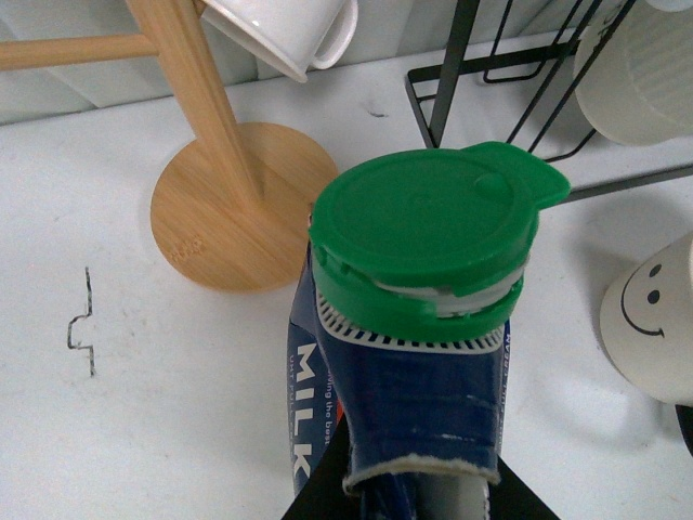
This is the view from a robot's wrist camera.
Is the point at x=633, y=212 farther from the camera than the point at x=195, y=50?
yes
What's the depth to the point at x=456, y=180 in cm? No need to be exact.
about 7 cm
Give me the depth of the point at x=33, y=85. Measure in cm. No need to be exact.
about 28 cm
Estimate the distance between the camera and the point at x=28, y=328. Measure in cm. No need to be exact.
about 27 cm
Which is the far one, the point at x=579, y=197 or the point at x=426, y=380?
the point at x=579, y=197
